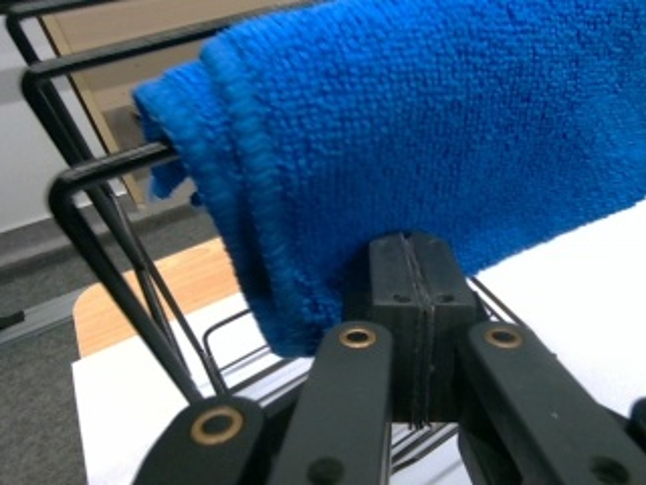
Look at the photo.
pixel (507, 403) depth = 54 millimetres.
camera-to-blue cloth @ (457, 142) distance = 117 millimetres.
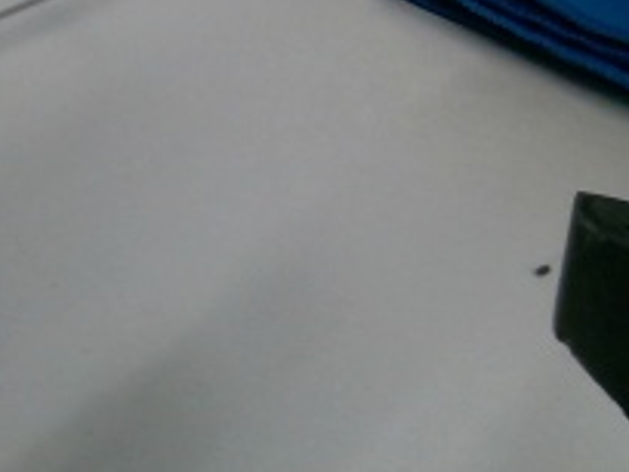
pixel (467, 421) depth = 162 millimetres.
camera-to-pixel (590, 411) distance = 171 millimetres.
